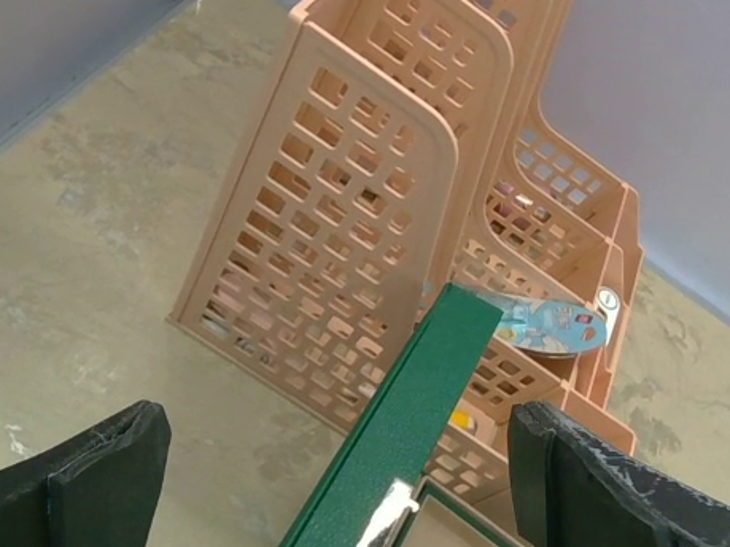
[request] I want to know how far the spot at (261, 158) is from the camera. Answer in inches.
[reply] 12.9in
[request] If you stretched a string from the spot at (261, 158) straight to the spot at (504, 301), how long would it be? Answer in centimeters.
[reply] 25.3cm
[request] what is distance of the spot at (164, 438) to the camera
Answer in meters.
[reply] 0.146m
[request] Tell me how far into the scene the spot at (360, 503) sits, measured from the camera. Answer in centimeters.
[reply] 23.4cm
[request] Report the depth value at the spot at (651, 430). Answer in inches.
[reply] 24.0in
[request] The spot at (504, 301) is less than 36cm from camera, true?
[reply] no
